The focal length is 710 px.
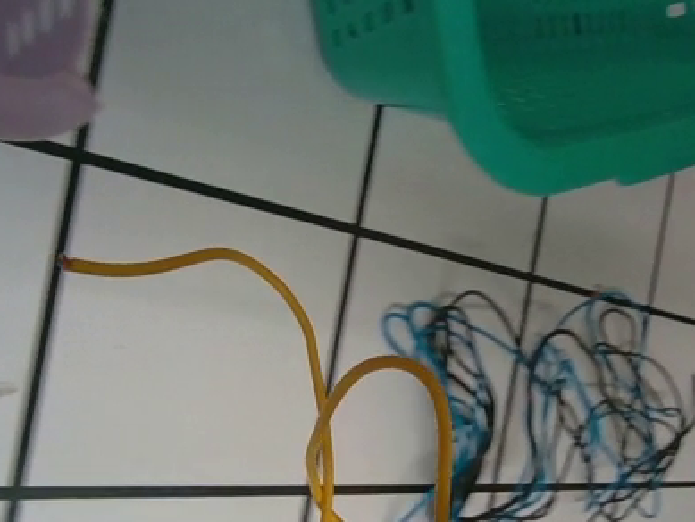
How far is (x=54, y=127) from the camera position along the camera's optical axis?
0.138m

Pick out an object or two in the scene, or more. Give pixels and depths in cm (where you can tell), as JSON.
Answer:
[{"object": "yellow wire", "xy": [247, 261]}, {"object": "teal basket", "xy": [613, 9], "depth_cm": 34.4}, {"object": "white-tiled table", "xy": [168, 403], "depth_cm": 23.5}, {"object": "yellow cable", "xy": [304, 322]}]

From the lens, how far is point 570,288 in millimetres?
342

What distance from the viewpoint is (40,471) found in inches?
8.48

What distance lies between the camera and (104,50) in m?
0.222

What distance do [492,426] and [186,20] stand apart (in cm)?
20.3

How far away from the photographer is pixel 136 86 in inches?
8.96

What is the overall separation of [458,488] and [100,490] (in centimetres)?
14.9

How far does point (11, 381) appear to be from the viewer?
211 mm

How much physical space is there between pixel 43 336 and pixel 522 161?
0.146m

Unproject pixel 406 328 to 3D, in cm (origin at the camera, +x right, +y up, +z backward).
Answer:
(2.4, -2.7, -28.7)

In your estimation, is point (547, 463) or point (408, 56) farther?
point (547, 463)

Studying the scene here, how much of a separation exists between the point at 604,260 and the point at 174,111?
8.92 inches

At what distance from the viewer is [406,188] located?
0.284 metres

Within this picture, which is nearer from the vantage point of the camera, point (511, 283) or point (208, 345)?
point (208, 345)

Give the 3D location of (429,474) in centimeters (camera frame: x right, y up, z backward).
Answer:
(3.5, -9.2, -29.7)

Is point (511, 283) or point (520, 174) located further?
point (511, 283)

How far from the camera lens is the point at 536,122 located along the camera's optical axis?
210mm
